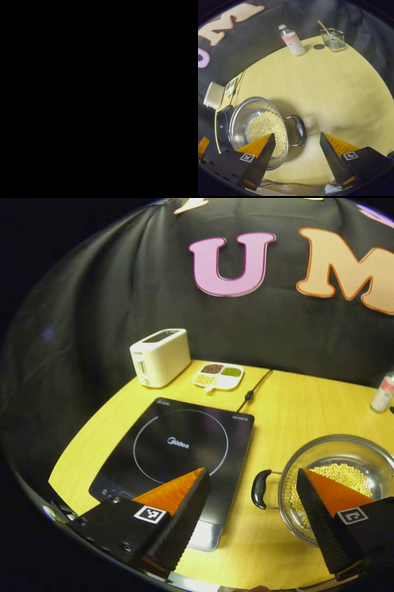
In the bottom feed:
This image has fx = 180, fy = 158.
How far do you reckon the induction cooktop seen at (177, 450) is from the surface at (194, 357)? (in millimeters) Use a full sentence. A straight line from the induction cooktop seen at (177, 450) to the surface at (194, 357) would be 481 mm long.
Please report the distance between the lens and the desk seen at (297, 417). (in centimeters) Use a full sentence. Seen from the camera, the desk seen at (297, 417) lies at a depth of 37.2 cm.
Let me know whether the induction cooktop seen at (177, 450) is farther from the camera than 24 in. No.
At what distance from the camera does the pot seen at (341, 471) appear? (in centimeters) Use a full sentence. Measured from the camera, the pot seen at (341, 471) is 21.3 cm away.
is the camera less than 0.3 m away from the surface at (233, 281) No.
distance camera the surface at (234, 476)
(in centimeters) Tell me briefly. The surface at (234, 476) is at a depth of 24.6 cm.
